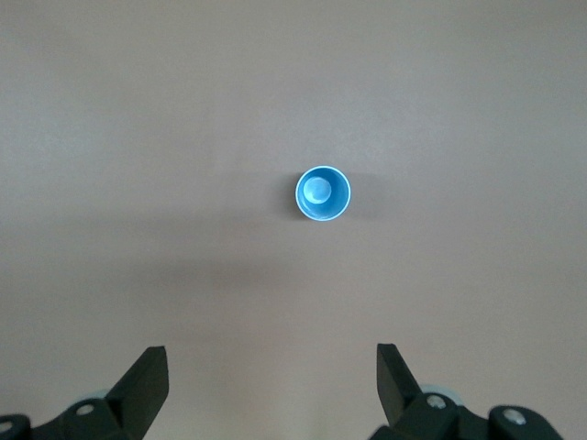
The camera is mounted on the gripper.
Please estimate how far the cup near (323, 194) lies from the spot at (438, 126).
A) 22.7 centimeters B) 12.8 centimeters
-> A)
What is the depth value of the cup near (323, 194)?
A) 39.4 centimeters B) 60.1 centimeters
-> B)
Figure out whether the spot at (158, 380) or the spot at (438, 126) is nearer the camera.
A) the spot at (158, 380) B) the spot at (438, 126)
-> A)
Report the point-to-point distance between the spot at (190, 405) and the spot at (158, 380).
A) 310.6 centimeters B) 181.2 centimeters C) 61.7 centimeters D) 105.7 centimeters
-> C)
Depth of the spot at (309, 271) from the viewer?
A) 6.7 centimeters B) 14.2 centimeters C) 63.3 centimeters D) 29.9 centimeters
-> C)
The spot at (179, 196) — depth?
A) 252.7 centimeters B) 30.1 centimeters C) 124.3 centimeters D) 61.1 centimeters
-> D)
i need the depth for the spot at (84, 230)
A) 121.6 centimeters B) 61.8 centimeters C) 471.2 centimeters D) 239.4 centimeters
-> B)
